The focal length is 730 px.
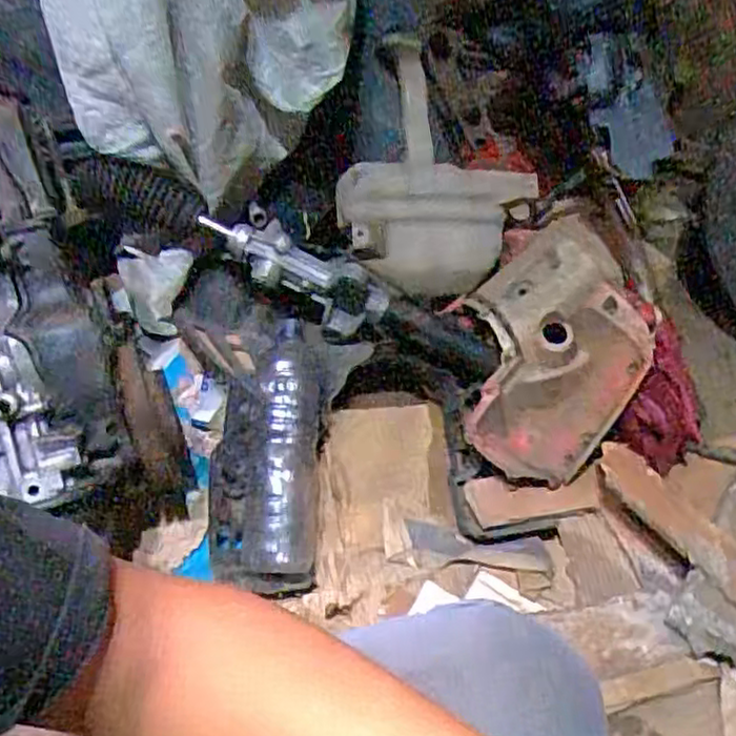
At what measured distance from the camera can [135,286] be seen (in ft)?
3.30

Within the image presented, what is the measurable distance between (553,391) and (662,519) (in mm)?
213

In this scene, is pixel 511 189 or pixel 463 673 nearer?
pixel 463 673

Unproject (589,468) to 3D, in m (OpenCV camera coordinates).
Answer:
(0.294, 0.134, 0.966)

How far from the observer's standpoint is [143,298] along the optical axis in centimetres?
100.7

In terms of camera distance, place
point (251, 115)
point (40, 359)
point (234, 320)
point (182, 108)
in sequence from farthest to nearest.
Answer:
1. point (234, 320)
2. point (251, 115)
3. point (182, 108)
4. point (40, 359)

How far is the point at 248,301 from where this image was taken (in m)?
0.98

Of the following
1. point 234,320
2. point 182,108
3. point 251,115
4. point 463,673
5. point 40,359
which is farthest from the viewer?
point 234,320

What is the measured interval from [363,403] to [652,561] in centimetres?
41.9

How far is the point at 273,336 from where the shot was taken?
99.8 cm

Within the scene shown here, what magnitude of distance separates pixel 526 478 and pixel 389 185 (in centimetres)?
43.5

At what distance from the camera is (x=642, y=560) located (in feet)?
3.02

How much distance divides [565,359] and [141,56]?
0.63 metres

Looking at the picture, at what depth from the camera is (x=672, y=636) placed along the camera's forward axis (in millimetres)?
841

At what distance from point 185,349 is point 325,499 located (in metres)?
0.30

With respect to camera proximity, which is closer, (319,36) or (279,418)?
(319,36)

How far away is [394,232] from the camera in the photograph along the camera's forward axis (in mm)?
1044

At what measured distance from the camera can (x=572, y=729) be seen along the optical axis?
0.35m

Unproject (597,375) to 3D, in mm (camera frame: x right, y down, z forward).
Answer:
(309, 11, 977)

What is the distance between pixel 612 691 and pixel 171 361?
2.249 feet

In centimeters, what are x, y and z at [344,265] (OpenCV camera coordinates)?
(-3.1, -13.5, 95.6)

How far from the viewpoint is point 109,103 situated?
32.29 inches

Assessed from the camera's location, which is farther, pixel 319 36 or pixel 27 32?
pixel 27 32
